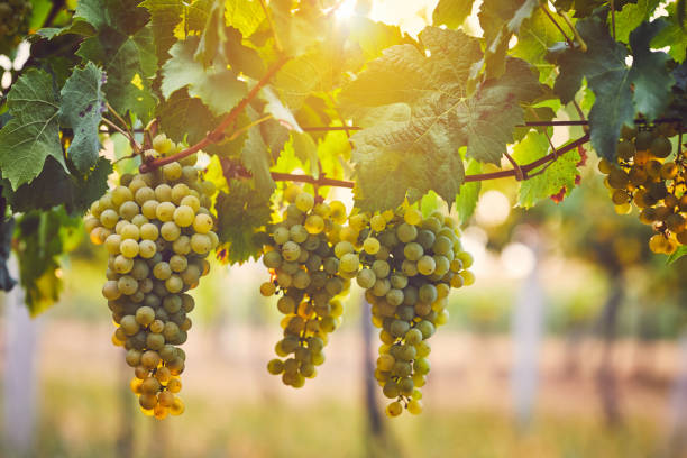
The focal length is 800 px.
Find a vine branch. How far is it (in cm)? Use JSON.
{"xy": [220, 127], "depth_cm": 53.7}
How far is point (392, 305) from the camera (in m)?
0.62
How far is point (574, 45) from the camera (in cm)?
54.2
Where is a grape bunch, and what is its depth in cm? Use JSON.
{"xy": [155, 269], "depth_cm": 57.5}
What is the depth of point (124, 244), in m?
0.56
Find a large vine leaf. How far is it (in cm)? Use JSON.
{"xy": [429, 118], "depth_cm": 57.4}
